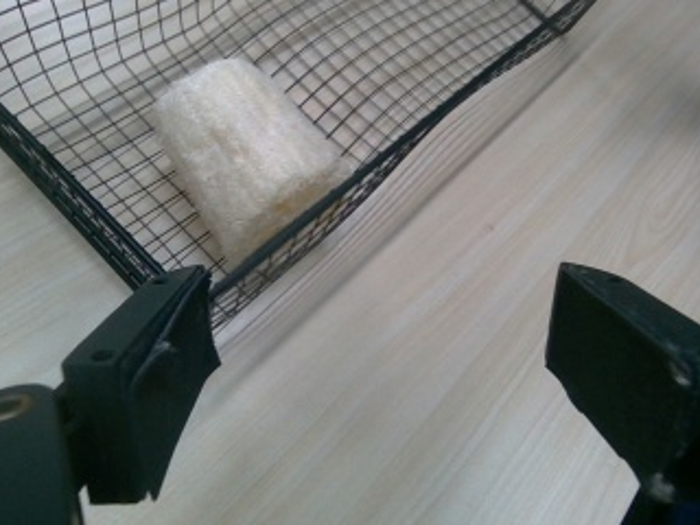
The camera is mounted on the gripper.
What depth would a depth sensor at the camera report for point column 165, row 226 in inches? 8.9 inches
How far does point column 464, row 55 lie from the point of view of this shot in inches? 13.3 inches
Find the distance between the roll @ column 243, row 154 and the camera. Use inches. 7.5 inches
